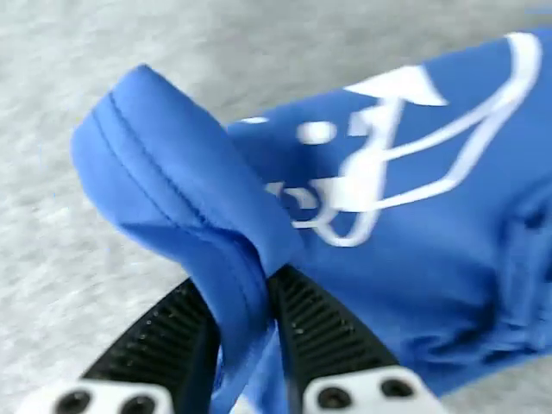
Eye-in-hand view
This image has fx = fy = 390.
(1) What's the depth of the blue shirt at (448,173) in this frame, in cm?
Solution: Approximately 14.0 cm
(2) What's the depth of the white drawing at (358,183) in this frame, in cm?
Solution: Approximately 14.2 cm
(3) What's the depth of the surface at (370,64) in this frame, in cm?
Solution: Approximately 16.4 cm
